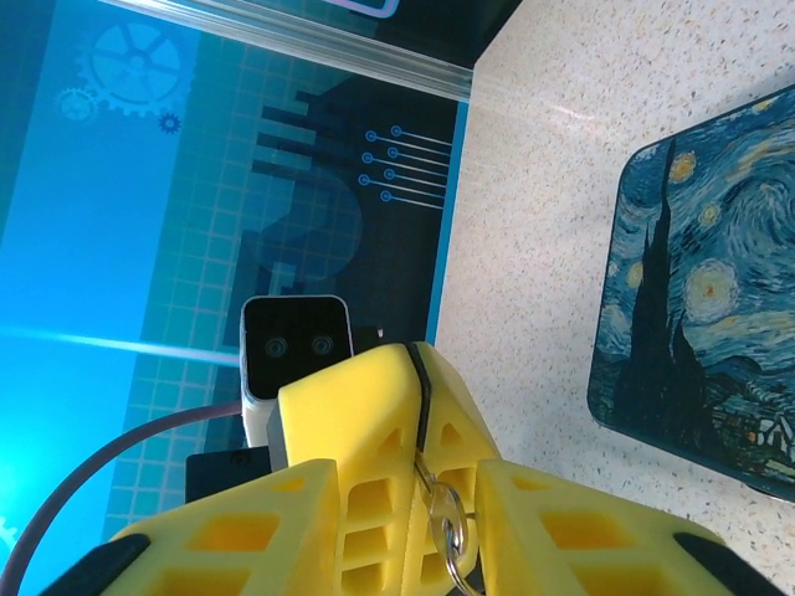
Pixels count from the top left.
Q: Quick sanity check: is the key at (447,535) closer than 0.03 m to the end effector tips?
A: Yes
